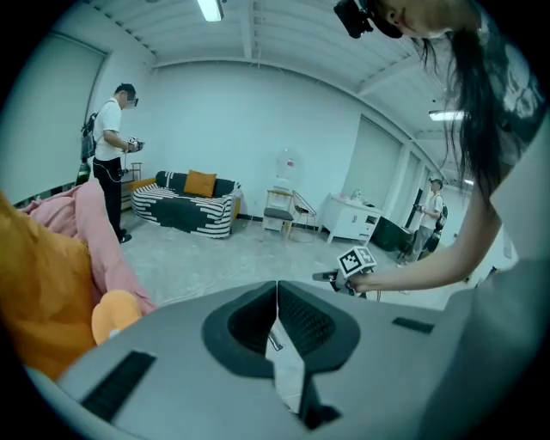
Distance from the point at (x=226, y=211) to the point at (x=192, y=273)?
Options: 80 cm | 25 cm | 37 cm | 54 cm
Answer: 80 cm
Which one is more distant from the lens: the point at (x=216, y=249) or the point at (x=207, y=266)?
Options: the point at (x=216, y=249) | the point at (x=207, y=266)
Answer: the point at (x=216, y=249)
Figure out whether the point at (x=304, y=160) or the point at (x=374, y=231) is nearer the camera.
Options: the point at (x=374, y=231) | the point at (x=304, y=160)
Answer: the point at (x=304, y=160)
